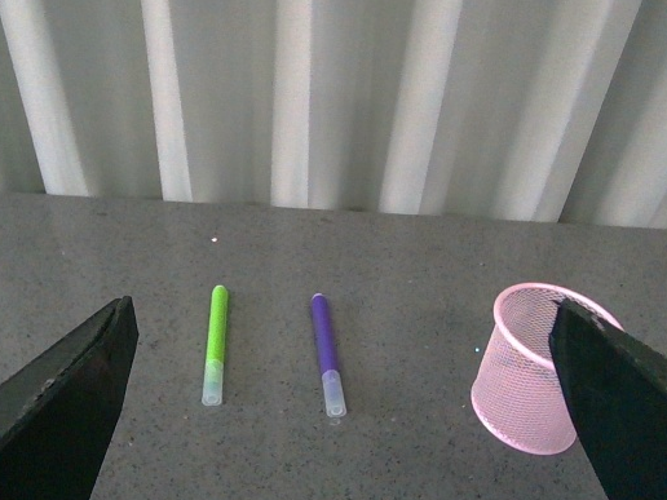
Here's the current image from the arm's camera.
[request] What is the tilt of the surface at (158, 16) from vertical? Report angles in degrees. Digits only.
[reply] 5
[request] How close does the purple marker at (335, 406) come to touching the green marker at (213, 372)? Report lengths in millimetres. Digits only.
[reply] 81
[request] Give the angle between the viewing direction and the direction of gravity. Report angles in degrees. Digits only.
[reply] 55
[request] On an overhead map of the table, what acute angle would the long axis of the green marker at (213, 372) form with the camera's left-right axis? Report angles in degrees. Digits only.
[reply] 83
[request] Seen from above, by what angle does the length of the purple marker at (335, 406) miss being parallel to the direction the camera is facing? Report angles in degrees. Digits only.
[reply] 11
